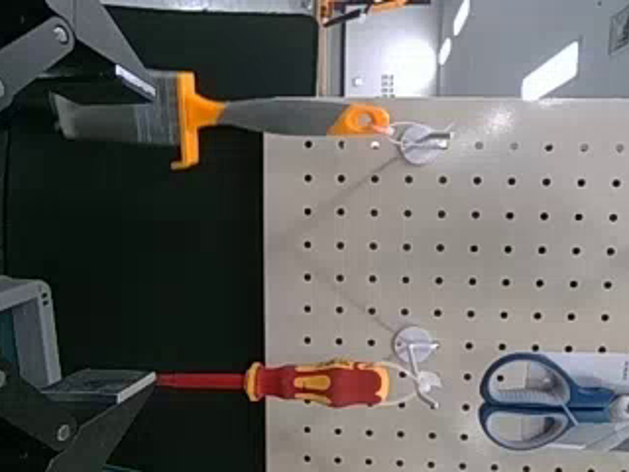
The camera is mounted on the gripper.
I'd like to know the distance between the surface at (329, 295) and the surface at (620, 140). 27.7 centimeters
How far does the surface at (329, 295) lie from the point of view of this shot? 37.8 centimeters
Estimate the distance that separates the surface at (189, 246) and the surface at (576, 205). 34.4 centimeters
